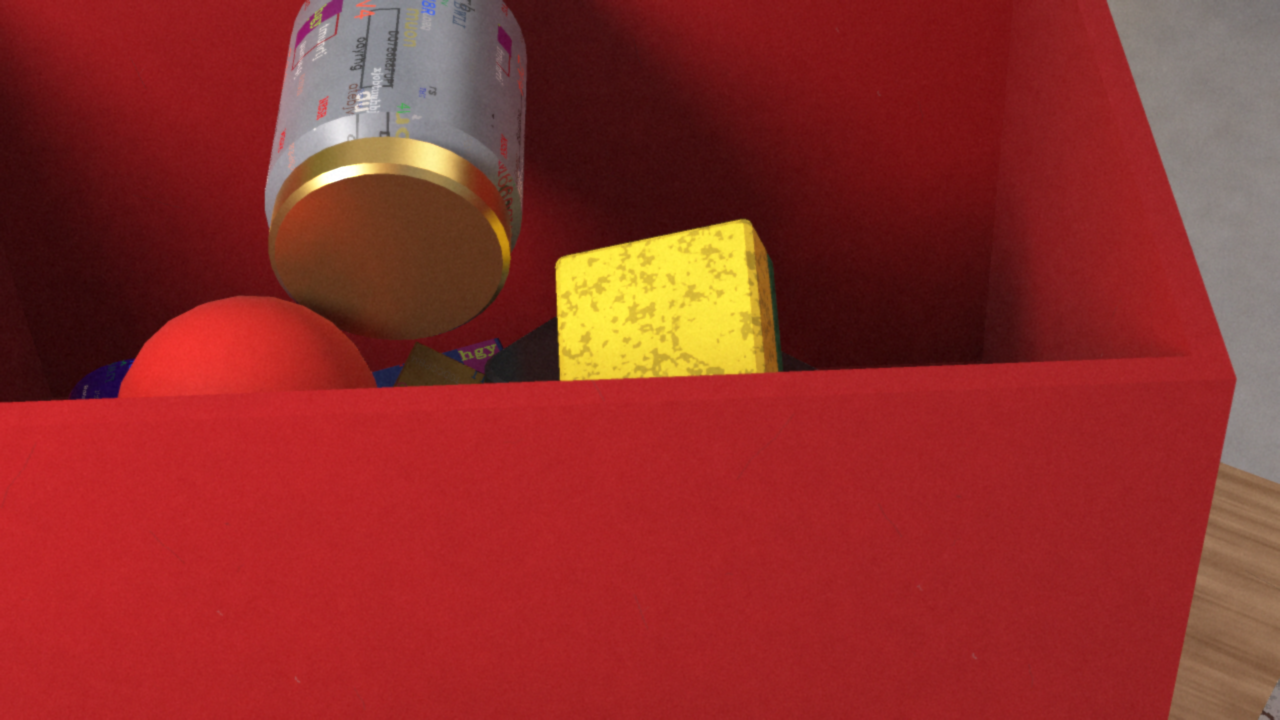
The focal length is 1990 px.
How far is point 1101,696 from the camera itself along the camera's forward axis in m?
0.510

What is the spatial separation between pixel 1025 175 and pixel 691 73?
119mm

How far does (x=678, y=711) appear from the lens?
513mm

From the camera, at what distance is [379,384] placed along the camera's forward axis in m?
0.718

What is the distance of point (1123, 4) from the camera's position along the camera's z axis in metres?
2.723

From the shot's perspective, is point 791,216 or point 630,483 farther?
point 791,216

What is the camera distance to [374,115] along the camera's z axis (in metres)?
0.544

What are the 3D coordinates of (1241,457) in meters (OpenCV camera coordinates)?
(0.623, 0.101, 2.060)

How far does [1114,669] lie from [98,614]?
0.833 feet

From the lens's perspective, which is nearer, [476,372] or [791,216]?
[476,372]

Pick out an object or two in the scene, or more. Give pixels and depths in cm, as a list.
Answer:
- jar (398, 163): 53.4 cm

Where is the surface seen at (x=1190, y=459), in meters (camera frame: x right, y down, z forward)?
(0.126, 0.023, 0.454)

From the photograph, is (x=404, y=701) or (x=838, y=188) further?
(x=838, y=188)

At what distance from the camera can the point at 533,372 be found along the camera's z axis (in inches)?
23.43

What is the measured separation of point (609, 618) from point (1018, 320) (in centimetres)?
24.7

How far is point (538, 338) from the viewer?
60.9cm

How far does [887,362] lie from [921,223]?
6.8cm

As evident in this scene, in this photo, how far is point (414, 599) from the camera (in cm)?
48.4
